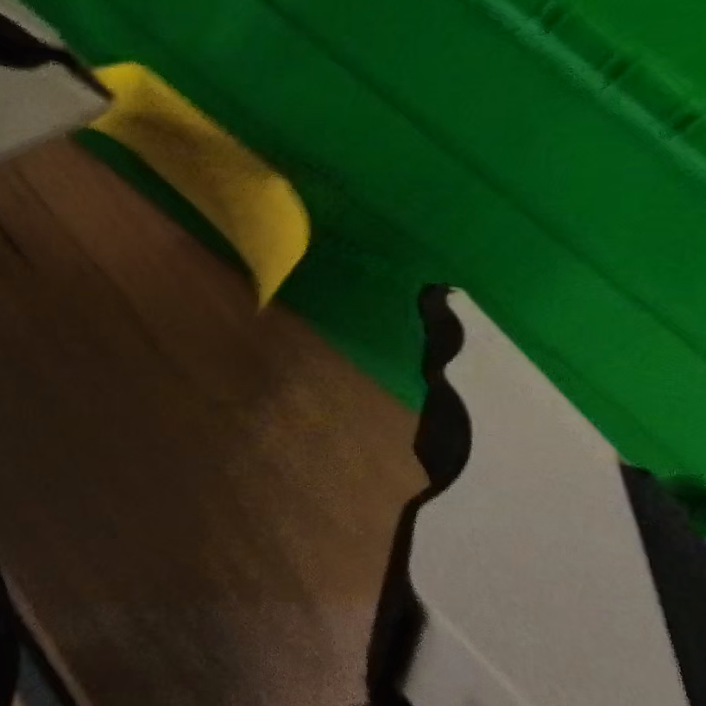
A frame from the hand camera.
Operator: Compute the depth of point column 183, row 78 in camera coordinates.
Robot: Close to 15.8 centimetres.
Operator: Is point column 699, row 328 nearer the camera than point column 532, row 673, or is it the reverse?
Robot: Point column 532, row 673, by the look of it.
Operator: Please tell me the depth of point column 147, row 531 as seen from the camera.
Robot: About 15.3 centimetres from the camera.
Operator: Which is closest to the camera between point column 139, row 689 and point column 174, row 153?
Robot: Point column 139, row 689 is closer to the camera.
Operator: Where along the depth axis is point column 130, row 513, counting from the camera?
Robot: Its depth is about 15.3 centimetres.
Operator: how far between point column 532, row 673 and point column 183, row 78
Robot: ~14.1 centimetres
